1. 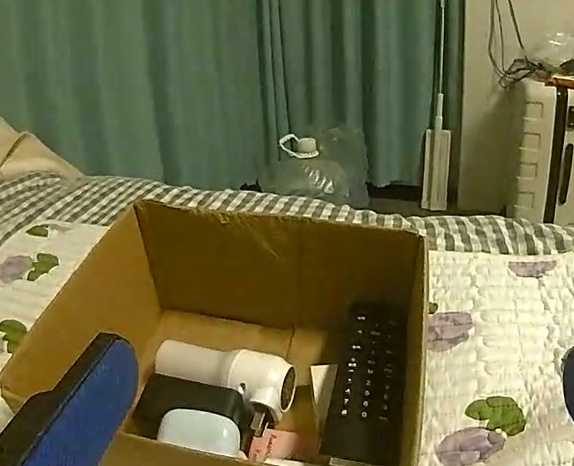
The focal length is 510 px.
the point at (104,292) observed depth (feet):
1
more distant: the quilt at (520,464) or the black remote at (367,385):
black remote
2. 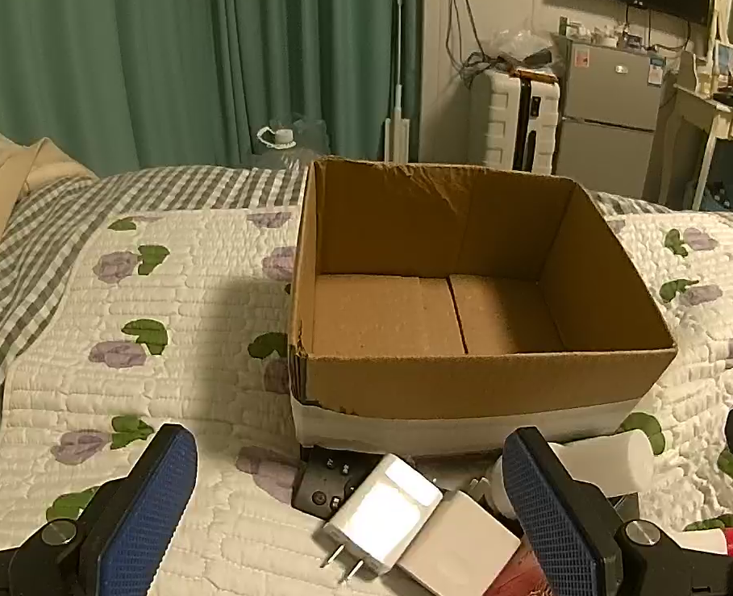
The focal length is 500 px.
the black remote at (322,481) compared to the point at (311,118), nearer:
black remote at (322,481)
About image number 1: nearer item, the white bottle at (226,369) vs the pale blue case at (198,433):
pale blue case
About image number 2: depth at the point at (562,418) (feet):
1
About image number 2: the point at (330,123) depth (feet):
7
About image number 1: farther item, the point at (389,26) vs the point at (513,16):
point at (389,26)
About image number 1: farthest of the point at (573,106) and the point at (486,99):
point at (486,99)
